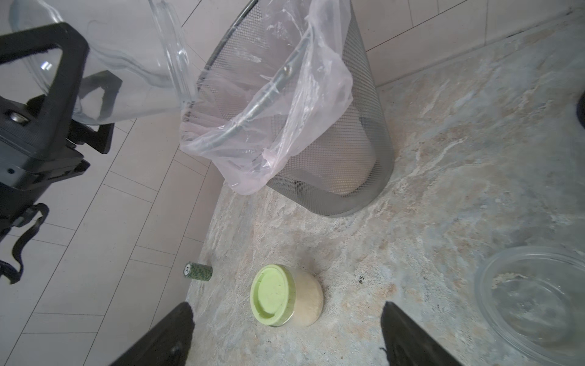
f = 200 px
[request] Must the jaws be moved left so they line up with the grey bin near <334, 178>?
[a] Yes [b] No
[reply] [b]
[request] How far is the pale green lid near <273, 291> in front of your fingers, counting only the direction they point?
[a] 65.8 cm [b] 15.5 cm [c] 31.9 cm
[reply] [b]
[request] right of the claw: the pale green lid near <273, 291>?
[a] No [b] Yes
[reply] [a]
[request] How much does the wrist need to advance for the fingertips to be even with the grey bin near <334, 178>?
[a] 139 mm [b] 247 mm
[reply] [b]
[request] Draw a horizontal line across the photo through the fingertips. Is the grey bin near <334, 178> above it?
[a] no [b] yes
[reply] [b]
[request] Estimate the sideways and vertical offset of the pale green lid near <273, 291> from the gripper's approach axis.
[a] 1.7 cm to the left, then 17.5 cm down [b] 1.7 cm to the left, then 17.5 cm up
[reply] [a]
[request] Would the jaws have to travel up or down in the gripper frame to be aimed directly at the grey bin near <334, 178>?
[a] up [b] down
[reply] [b]
